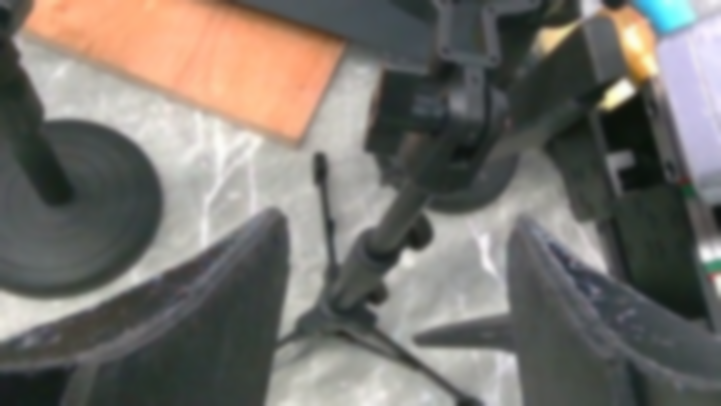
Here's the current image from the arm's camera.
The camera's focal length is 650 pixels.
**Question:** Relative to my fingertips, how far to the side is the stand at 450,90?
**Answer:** Right 0.012 m.

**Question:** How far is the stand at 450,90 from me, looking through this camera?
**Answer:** Approximately 0.162 m.

